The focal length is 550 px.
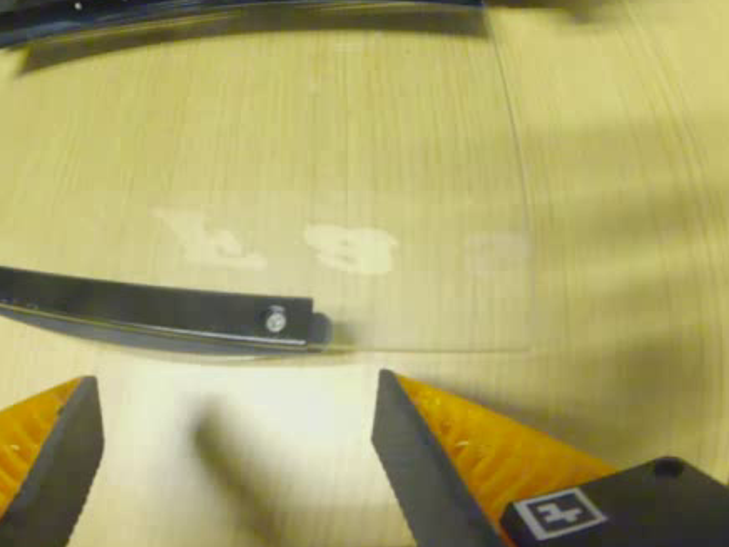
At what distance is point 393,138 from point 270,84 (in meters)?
0.066

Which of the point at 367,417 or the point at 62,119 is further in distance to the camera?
the point at 62,119

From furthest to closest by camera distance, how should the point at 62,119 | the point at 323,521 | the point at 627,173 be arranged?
the point at 62,119 → the point at 627,173 → the point at 323,521

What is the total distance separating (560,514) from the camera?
3.18 inches

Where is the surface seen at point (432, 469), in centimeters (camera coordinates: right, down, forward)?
(1.6, 4.9, 11.2)

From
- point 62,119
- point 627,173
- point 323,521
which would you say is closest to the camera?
point 323,521

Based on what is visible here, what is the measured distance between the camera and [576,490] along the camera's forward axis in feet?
0.286

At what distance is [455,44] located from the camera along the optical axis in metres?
0.231

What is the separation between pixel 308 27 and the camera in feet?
0.795

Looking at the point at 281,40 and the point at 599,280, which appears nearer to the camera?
the point at 599,280

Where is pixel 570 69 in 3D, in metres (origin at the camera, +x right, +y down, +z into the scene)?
(0.099, -0.098, 0.221)

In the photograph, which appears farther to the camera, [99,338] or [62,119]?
[62,119]

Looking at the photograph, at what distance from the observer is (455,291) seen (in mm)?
192

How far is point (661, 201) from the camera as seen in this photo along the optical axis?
0.644 ft

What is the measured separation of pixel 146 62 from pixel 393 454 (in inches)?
9.37

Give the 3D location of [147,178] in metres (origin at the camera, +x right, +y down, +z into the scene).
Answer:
(-0.092, -0.046, 0.218)

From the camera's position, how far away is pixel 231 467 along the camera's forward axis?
177 mm

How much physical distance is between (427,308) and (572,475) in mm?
99

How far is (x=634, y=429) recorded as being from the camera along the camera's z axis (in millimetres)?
169

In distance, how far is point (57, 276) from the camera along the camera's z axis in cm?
17.5

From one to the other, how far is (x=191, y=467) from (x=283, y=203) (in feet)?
0.392

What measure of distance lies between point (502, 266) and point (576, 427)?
7.1 cm

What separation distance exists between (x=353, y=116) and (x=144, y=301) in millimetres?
122
